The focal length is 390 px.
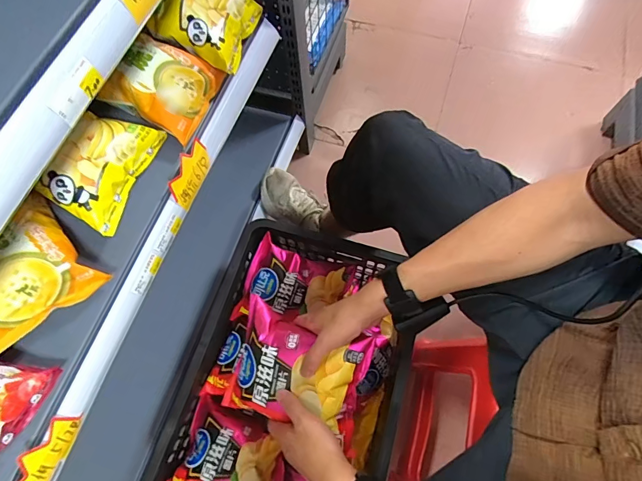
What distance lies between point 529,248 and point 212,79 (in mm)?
500

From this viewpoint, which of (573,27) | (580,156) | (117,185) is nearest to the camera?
(117,185)

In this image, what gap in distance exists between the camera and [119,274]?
52.1cm

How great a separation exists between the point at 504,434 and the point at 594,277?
7.39 inches

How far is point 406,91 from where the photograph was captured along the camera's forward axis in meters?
1.38

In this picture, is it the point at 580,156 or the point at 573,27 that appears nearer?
the point at 580,156

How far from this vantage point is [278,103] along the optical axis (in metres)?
0.97

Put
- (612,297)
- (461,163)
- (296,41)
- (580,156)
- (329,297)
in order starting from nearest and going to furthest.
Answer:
(612,297)
(461,163)
(329,297)
(296,41)
(580,156)

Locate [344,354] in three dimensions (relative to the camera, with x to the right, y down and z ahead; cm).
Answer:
(2.9, 14.0, 47.9)

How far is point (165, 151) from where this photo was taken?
0.58 metres

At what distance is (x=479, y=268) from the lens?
0.40 meters

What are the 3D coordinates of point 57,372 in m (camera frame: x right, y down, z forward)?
(-0.307, 0.154, 0.456)

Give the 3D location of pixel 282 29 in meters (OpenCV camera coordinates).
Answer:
(-0.073, -0.405, 0.748)

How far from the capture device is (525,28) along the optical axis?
1.26m

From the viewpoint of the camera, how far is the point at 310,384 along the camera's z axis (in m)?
0.48

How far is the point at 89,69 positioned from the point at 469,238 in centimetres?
40.1

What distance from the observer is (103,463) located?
0.67 metres

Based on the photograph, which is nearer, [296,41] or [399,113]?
[399,113]

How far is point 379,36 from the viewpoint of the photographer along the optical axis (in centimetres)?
121.3

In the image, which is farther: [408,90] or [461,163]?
[408,90]

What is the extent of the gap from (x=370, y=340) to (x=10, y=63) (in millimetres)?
694

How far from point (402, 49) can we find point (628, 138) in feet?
2.24

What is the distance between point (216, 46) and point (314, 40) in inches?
15.91
